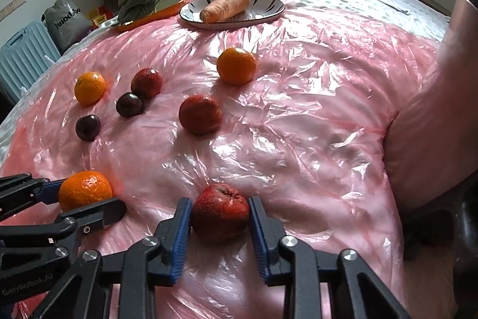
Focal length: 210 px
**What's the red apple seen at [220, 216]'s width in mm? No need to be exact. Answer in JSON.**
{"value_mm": 34}

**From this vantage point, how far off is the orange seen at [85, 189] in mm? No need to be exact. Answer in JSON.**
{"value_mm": 119}

